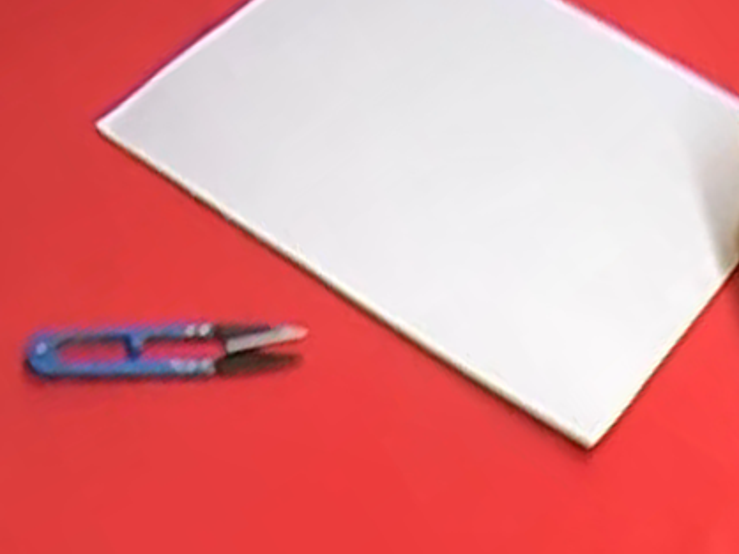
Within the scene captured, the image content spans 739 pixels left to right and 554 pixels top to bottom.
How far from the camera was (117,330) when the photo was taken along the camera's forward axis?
545 mm

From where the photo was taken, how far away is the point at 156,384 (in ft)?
1.789

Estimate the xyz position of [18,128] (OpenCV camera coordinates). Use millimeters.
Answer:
(-155, -66, 620)

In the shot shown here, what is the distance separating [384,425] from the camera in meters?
0.543

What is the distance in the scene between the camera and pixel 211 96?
629 millimetres

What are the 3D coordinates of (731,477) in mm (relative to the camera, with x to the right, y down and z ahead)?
(137, 76, 538)

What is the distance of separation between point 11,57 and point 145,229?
123 mm

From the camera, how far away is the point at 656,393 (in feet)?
1.813

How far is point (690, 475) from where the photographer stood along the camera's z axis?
53.6 centimetres

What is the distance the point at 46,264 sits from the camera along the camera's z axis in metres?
0.569

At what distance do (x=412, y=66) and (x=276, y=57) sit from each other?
0.063 meters

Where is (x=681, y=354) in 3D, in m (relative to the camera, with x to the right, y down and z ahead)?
(0.125, 0.031, 0.566)

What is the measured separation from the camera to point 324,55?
25.17 inches

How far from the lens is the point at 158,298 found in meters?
0.555
